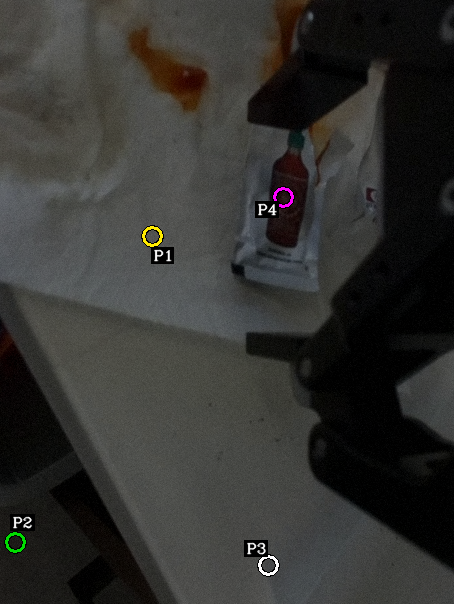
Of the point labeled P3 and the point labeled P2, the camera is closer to the point labeled P3.
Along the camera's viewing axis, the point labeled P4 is eight inches out.
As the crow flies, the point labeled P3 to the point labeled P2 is thirty-seven inches.
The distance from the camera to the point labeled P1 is six inches.
